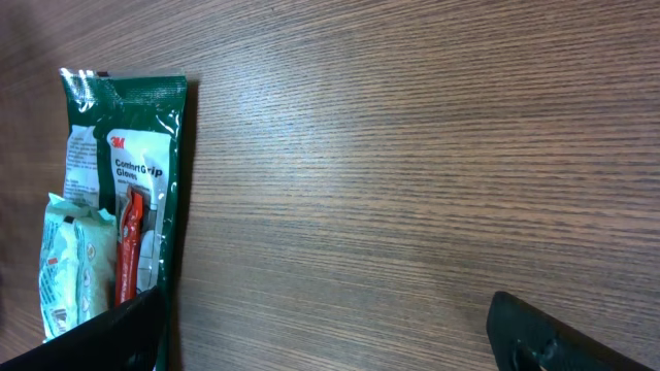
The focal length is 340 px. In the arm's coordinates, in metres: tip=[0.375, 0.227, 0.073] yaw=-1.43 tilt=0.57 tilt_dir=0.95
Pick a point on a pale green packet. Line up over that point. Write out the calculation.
Pale green packet: pixel (78, 241)
Going straight down, the gripper lands at: (395, 246)
Error right in the image ≈ -0.220 m
Error up in the image ≈ -0.014 m
Image right, in the arm's axes = (cos(yaw), sin(yaw)) = (cos(-1.43), sin(-1.43)) = (0.140, -0.990)
Image up, in the arm's axes = (-sin(yaw), cos(yaw)) = (0.990, 0.140)
Move = error right · image right + error up · image up = -0.220 · (0.140, -0.990) + (-0.014) · (0.990, 0.140) = (-0.045, 0.216) m
New position = tip + move = (0.375, 0.227) + (-0.045, 0.216) = (0.330, 0.443) m
Distance to move = √((-0.045)² + 0.216²) = 0.221 m
Lined up already (within 0.02 m)? 0.221 ≥ 0.02, so no
